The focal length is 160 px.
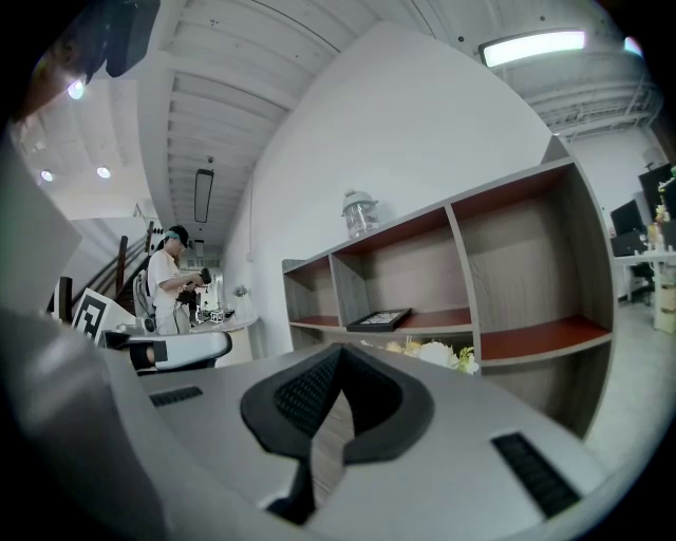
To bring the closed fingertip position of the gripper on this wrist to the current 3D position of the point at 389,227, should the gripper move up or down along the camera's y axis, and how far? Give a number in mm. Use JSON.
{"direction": "up", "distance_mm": 136}

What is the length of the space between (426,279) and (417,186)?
262mm

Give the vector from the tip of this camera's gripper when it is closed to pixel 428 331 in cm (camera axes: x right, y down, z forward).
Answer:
(16.7, 6.6, 15.7)

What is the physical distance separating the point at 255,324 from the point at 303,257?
1.11 m

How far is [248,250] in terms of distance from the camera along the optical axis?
159.5 centimetres

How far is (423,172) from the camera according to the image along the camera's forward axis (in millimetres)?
387

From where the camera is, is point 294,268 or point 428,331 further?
point 294,268

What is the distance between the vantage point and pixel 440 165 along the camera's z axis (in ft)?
1.15

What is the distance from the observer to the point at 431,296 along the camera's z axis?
1.237ft

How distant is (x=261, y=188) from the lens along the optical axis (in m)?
1.42

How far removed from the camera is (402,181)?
16.99 inches

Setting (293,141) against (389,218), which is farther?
(293,141)

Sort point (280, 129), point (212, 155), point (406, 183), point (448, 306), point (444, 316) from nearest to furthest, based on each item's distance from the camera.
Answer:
point (444, 316) < point (448, 306) < point (406, 183) < point (280, 129) < point (212, 155)

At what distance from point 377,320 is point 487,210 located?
35.1 cm

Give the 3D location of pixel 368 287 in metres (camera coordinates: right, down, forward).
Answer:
(0.086, 0.069, 0.516)

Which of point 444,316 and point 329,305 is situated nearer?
point 444,316

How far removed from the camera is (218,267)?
3.83 m

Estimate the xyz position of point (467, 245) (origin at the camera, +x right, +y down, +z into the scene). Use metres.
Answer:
(0.292, -0.050, 0.315)

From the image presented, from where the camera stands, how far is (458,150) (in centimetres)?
31.0

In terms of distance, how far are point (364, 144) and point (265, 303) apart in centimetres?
123.2

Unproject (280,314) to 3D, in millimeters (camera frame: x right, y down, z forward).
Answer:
(-407, 314, 995)

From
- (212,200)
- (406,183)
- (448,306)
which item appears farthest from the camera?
(212,200)

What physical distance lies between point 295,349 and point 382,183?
70.9 cm

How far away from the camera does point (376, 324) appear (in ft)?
1.04

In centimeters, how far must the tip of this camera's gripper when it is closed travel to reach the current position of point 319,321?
46.0

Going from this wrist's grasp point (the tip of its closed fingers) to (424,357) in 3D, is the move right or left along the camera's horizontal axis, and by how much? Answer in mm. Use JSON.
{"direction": "right", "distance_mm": 134}

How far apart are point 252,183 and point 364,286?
2.03m
